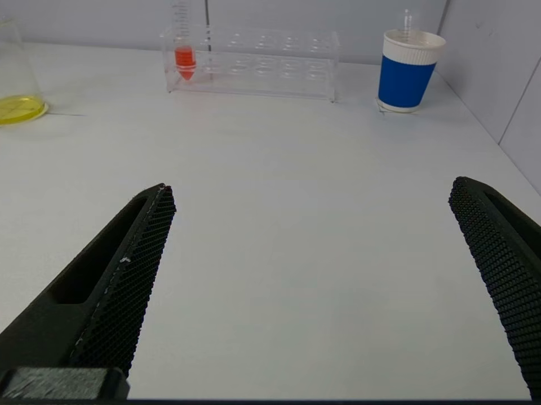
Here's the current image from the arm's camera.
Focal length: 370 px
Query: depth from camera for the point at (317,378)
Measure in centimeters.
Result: 21 cm
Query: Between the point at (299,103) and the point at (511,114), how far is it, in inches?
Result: 10 in
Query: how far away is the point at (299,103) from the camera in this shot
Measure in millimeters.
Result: 506 mm
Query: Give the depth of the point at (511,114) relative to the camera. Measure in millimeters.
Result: 417 mm
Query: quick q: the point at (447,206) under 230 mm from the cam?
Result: No
